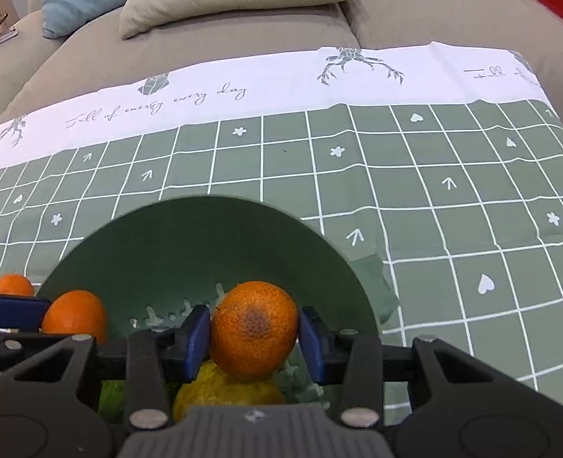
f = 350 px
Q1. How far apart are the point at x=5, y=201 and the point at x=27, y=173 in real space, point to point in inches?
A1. About 2.0 inches.

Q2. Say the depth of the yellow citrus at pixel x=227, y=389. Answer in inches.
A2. About 6.3 inches.

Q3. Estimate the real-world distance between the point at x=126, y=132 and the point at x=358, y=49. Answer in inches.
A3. About 13.0 inches.

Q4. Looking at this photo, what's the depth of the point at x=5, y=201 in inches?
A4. About 14.2 inches.

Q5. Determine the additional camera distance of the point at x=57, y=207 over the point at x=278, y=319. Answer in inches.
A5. About 7.9 inches.

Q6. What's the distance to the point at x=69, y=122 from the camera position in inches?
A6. About 17.5 inches.

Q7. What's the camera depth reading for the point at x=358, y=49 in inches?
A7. About 17.8 inches.

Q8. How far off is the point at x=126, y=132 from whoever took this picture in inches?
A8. About 15.7 inches.

